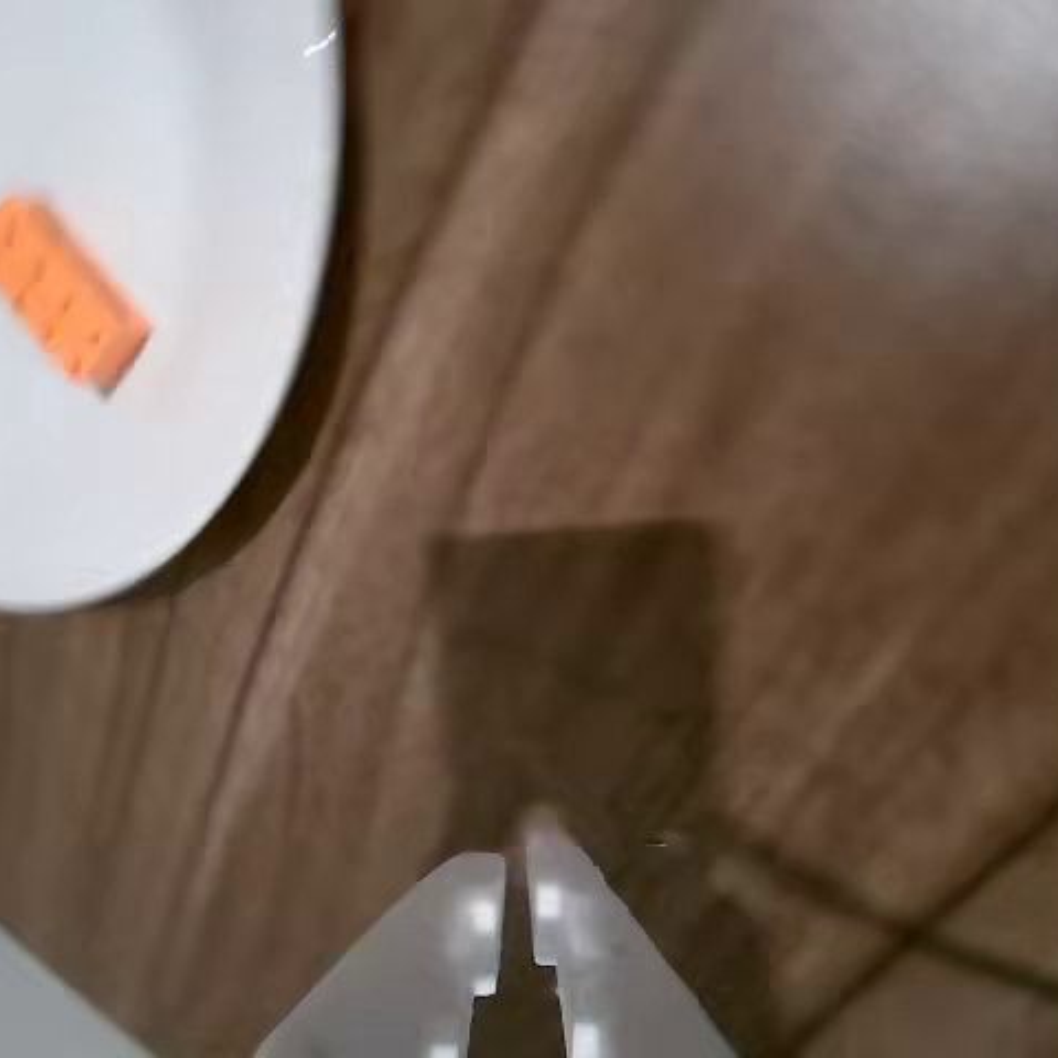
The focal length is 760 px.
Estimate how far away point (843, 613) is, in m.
0.131
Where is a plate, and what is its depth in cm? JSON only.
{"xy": [201, 417], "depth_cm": 15.7}
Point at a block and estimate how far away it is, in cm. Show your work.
Pixel: (62, 296)
Opposite edges: (22, 324), (98, 260)
Apparent size = sqrt((98 - 22)^2 + (324 - 260)^2) = 99 px
Real size: about 2.2 cm
Depth = focal length * real size / apparent size = 760 * 2.2 / 99 = 16.9 cm
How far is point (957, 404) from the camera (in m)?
0.118
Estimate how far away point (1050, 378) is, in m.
0.112
